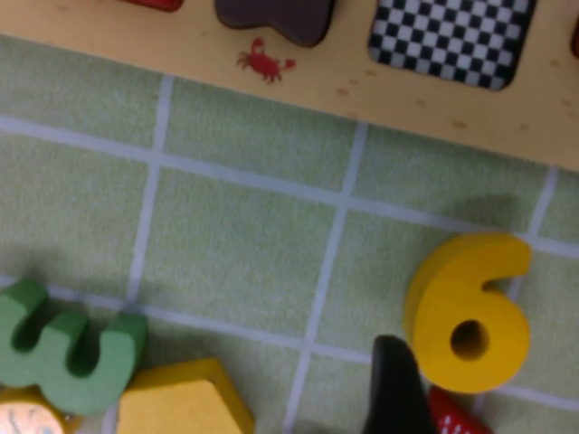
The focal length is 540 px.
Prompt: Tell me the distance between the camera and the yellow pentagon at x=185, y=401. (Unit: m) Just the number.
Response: 0.152

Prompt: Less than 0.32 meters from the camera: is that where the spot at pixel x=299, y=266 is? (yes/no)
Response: yes

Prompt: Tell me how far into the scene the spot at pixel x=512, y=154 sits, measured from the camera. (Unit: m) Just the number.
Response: 0.148

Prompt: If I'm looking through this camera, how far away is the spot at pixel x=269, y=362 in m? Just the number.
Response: 0.165

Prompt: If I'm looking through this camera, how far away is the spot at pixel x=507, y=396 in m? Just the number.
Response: 0.169

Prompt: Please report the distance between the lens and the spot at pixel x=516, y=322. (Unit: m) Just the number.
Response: 0.149

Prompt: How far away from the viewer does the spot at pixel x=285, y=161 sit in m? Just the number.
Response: 0.154

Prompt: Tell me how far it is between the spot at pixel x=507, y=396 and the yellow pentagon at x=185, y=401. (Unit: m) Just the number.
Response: 0.097

